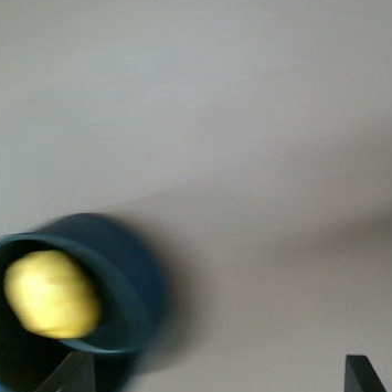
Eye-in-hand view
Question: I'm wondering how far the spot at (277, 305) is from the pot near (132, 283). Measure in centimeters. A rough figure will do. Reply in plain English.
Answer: The pot near (132, 283) and the spot at (277, 305) sit about 14 cm from each other.

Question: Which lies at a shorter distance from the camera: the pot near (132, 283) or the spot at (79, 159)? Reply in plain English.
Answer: Between the pot near (132, 283) and the spot at (79, 159), the one more in the foreground is the pot near (132, 283).

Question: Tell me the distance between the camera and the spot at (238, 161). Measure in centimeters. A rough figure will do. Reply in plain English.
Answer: Measured from the camera, the spot at (238, 161) is 38 cm away.

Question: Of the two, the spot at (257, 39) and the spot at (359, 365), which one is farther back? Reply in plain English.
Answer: Of the spot at (257, 39) and the spot at (359, 365), the one sitting further away is the spot at (257, 39).

